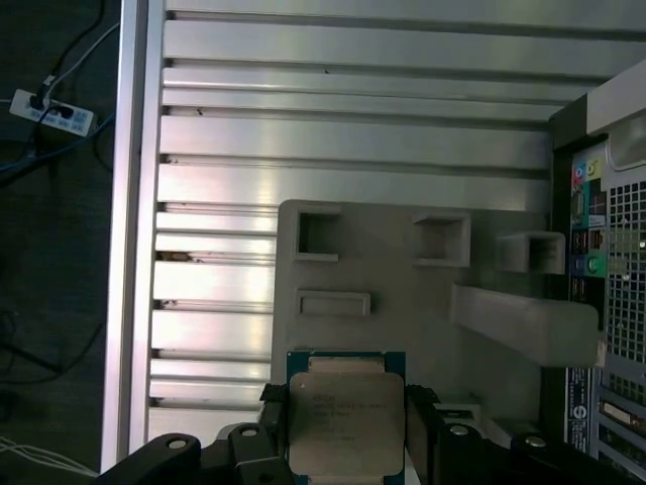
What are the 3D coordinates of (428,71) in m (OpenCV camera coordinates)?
(0.087, -0.145, 0.327)

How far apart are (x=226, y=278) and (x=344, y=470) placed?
0.682ft

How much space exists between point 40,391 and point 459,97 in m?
1.330

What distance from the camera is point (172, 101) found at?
1.067 ft

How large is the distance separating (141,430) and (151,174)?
0.208 metres

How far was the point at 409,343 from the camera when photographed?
31.8 cm

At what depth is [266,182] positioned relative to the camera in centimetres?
32.4

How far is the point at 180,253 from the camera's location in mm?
326

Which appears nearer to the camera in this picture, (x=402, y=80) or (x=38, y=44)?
(x=402, y=80)

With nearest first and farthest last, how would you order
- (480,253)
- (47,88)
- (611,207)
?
(611,207) < (480,253) < (47,88)

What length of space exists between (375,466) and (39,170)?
1.311 meters

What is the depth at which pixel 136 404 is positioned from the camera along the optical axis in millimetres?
320

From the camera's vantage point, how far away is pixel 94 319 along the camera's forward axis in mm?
1122

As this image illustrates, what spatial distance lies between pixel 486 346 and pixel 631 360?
0.096m

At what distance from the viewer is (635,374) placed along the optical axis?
0.796ft

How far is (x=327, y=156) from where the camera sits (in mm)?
325

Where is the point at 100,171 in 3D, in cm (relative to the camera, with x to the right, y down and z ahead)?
(-63.0, -21.6, 112.1)

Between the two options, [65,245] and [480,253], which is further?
[65,245]

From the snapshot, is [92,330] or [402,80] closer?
[402,80]

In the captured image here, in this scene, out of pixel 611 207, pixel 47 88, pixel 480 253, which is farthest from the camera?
pixel 47 88

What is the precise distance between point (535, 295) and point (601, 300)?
0.168ft

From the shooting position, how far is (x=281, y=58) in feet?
1.071

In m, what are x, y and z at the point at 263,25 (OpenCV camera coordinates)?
(-0.049, -0.183, 0.327)
